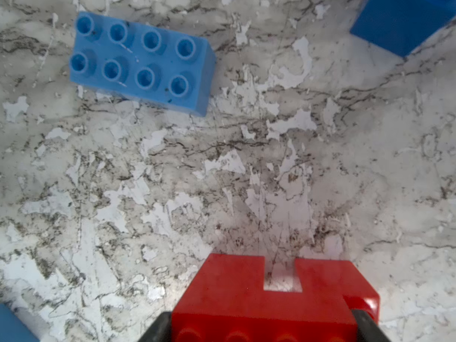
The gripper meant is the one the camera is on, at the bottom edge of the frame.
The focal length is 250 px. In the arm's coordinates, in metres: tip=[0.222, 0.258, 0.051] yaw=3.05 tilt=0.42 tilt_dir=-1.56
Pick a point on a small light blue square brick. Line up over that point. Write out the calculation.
Small light blue square brick: at (150, 64)
Where the gripper would land: (256, 328)
Gap right in the image ~ -0.052 m
Gap up in the image ~ 0.103 m
Image right, in the arm's axes = (cos(yaw), sin(yaw)) = (cos(3.05), sin(3.05)) = (-0.996, 0.091)
Image up, in the arm's axes = (-sin(yaw), cos(yaw)) = (-0.091, -0.996)
Move = gap right * image right + gap up * image up = -0.052 * (-0.996, 0.091) + 0.103 * (-0.091, -0.996) = (0.042, -0.107) m
New position = tip + move = (0.222, 0.258) + (0.042, -0.107) = (0.264, 0.151) m
Length of the move = sqrt(0.042**2 + (-0.107)**2) = 0.115 m
Lined up already (within 0.02 m)? 0.115 >= 0.02, so no
